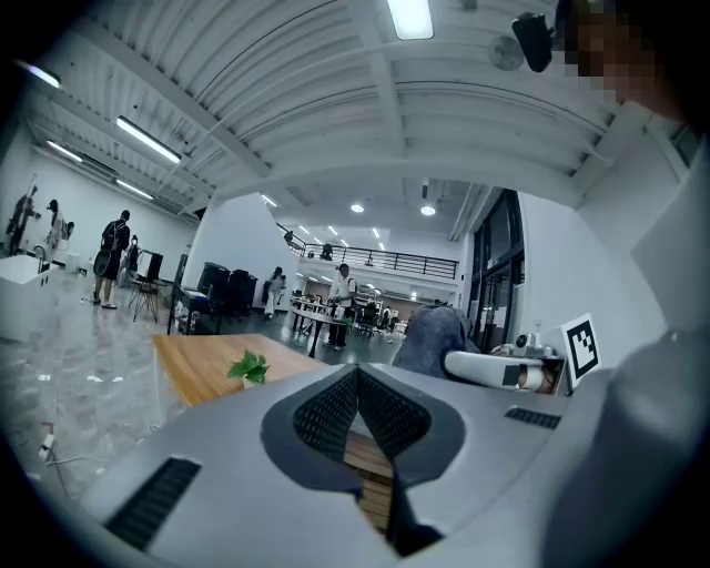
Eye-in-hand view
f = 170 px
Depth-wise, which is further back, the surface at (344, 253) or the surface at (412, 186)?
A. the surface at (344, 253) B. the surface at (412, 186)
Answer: A
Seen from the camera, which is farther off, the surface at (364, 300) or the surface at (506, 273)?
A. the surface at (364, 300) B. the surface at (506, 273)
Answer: A
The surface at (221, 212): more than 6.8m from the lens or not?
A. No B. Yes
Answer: A
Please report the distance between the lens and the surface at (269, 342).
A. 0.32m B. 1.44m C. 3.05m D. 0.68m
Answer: B
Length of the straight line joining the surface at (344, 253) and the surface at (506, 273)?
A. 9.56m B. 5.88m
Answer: B
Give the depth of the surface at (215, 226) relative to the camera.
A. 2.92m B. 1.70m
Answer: A
